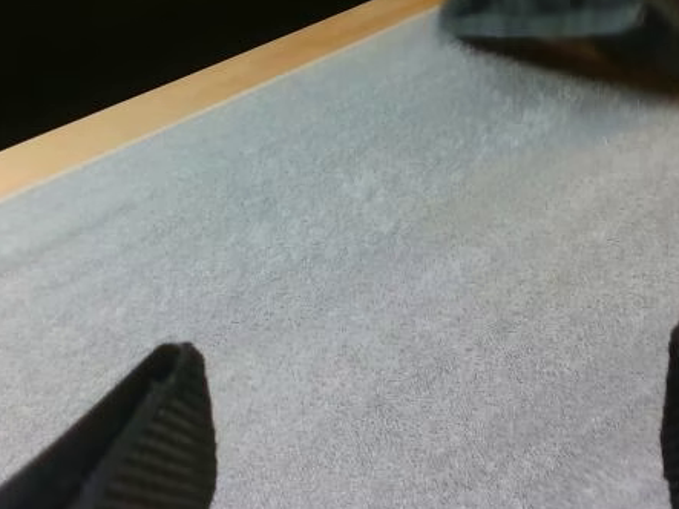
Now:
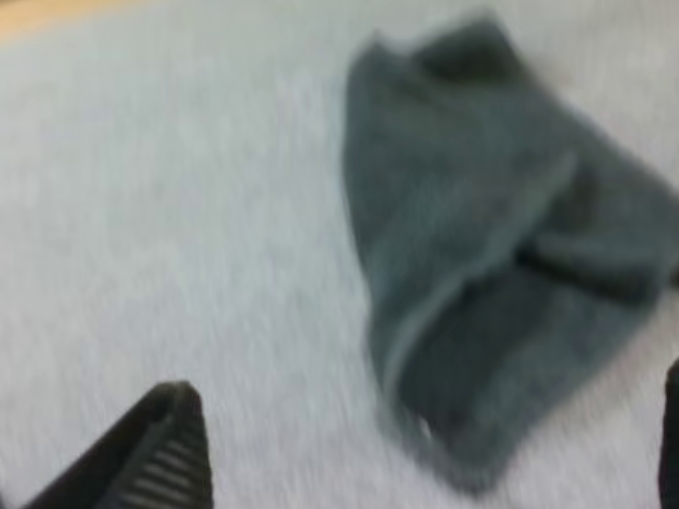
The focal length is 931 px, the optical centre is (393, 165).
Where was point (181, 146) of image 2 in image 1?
[254, 254]
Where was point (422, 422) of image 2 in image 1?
out of view
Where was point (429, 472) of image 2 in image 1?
out of view
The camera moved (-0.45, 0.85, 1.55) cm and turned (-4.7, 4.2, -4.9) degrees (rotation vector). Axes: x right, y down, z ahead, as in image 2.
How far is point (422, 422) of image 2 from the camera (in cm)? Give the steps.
Match in image 1: out of view, so can't triangulate
Depth by eye ≈ 40.2 cm
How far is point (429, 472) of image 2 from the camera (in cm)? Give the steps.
Match in image 1: out of view, so can't triangulate
Depth by eye ≈ 38.8 cm
